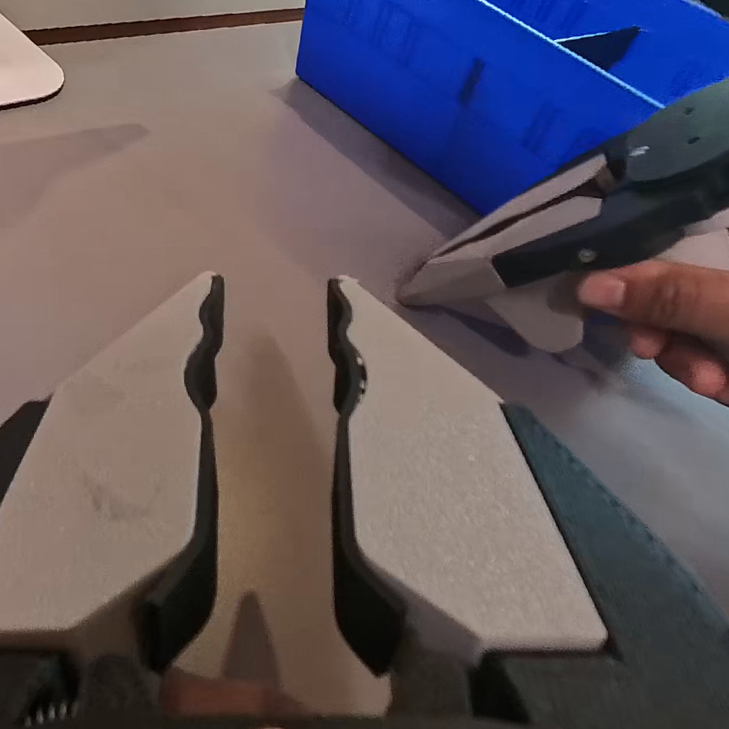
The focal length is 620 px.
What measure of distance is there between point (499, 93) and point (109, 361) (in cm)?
30.0

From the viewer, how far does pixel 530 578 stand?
74 millimetres

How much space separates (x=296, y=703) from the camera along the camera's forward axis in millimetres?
178

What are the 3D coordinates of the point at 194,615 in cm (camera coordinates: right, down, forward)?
(-2.1, 3.0, 7.4)

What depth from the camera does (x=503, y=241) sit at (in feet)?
0.83

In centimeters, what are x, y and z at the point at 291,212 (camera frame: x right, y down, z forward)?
(-4.1, -8.2, 32.4)

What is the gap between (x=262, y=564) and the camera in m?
0.20

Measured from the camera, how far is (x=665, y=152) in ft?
0.73

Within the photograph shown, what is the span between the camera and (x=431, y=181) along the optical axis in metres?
0.39

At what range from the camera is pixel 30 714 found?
0.06m

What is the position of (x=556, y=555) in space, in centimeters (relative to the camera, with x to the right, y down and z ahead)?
(2.1, 2.2, 7.7)

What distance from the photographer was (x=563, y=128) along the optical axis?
32.1cm

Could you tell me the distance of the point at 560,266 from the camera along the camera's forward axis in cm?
23.2
